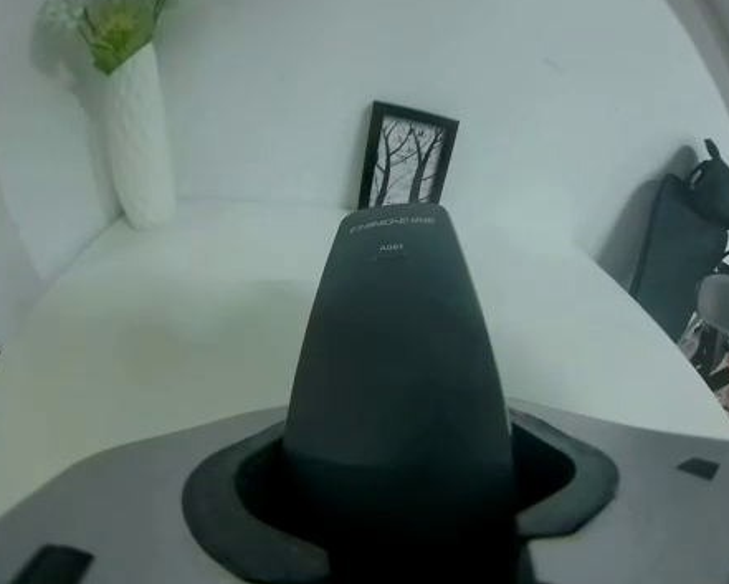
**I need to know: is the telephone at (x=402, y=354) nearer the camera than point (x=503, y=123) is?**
yes

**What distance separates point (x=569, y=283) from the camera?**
about 11 inches

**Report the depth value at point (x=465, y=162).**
about 12 inches

